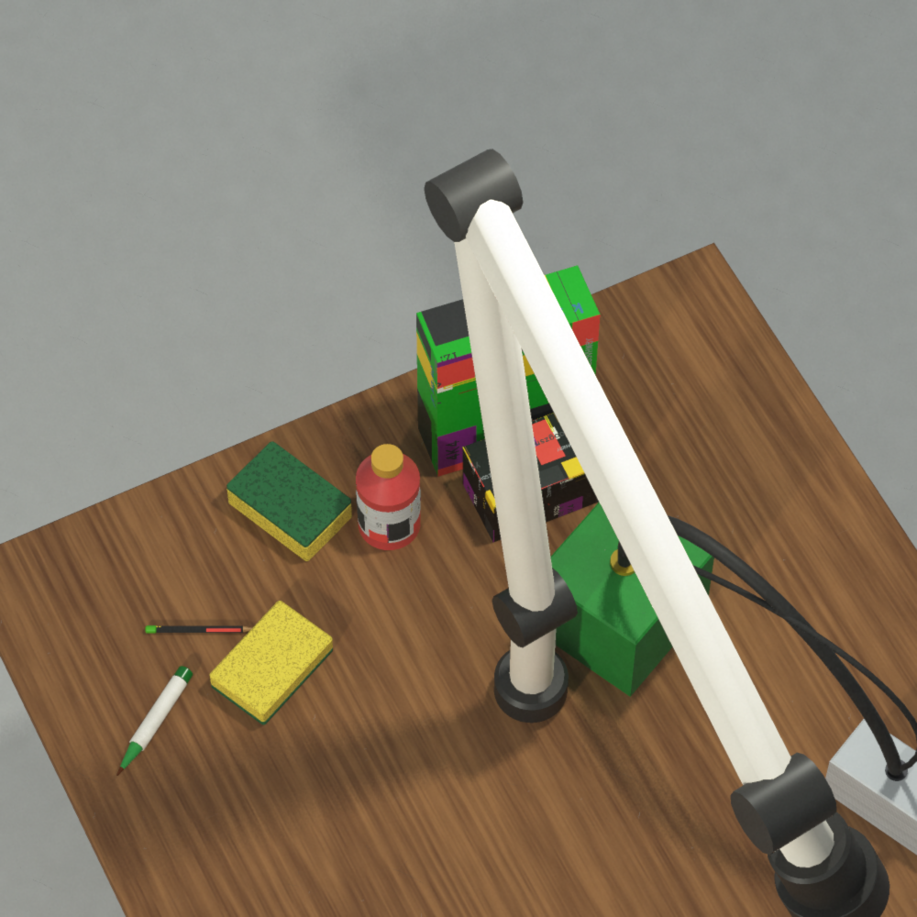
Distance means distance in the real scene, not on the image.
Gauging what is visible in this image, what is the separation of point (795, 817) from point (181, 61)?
2.297 meters

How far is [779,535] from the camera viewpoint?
3103 millimetres

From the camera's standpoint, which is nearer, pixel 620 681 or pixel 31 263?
pixel 620 681

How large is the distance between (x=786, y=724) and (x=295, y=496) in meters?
0.520

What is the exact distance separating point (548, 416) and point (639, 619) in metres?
0.258

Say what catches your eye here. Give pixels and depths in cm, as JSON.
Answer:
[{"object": "sponge", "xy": [271, 662], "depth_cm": 300.2}, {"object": "marker", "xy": [157, 715], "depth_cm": 298.5}]

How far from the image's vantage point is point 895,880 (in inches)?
114.88

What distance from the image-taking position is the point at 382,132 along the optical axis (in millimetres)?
4302

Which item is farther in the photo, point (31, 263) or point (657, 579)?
point (31, 263)

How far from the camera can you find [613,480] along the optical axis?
7.824ft

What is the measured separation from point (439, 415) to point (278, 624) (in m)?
0.250

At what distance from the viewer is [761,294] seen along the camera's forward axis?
4169 millimetres

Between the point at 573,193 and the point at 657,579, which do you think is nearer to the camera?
the point at 657,579

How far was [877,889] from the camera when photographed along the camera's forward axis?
2.414 m

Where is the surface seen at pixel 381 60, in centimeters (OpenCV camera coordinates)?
(-10.5, -54.6, 436.5)

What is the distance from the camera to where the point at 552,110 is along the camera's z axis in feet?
14.180

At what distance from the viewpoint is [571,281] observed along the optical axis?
9.852 ft

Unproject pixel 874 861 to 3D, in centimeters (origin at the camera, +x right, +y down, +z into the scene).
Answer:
(31.5, 30.6, 241.7)
